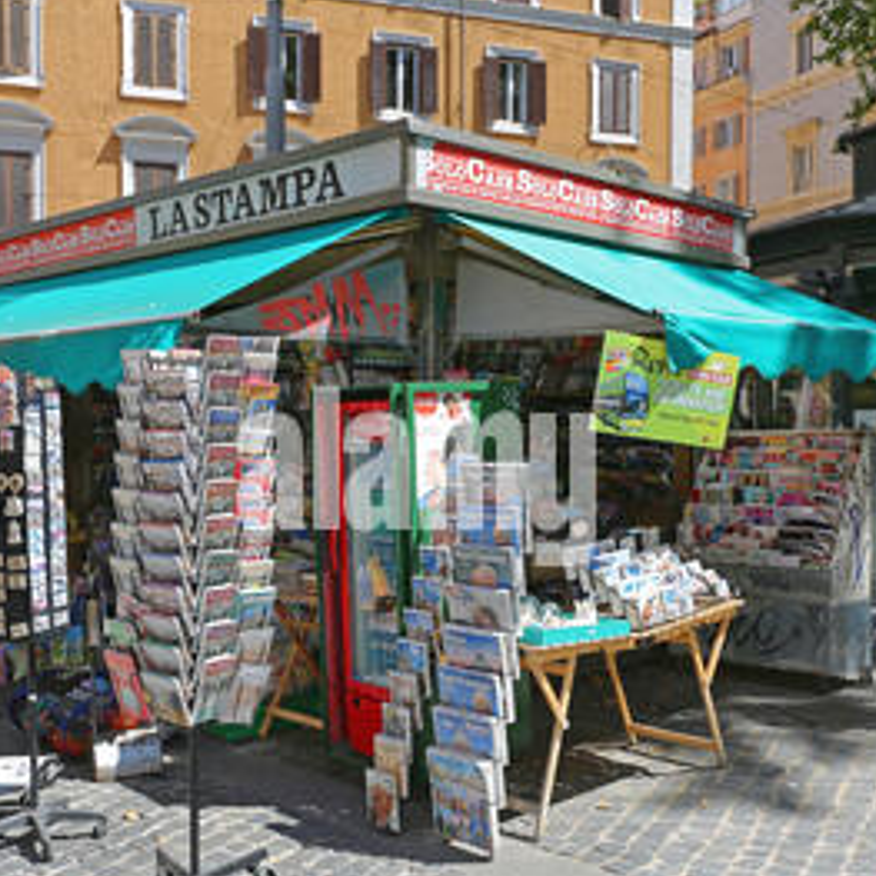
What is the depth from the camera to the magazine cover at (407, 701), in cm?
487.9
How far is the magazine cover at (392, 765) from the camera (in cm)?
480.1
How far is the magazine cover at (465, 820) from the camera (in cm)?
457.2
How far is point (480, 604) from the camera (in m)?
4.547
